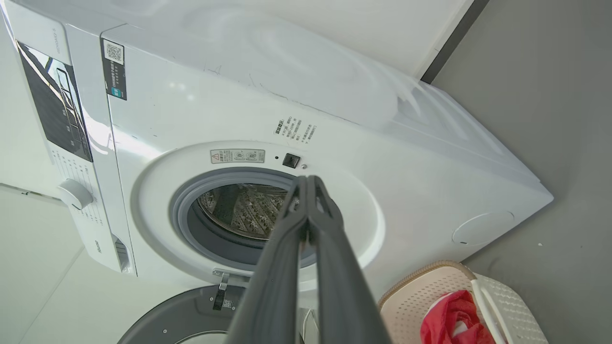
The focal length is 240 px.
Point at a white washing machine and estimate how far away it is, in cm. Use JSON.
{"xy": [202, 103], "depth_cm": 27.8}
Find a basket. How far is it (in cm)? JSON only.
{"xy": [445, 277], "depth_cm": 46.5}
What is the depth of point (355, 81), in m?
0.46
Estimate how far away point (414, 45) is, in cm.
78.1
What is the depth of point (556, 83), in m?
0.46
